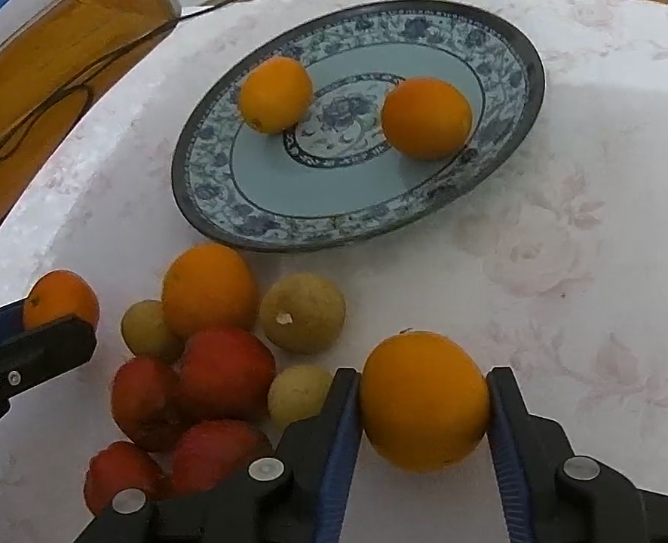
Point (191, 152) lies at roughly 22.1 centimeters from the camera.
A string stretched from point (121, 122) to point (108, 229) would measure 11.5 centimeters.
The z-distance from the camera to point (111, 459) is 12.9 centimeters.
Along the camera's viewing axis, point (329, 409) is 9.9 centimeters out.
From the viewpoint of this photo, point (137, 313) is 16.4 centimeters away.
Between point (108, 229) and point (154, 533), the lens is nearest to point (154, 533).
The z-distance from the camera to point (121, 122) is 30.8 centimeters.
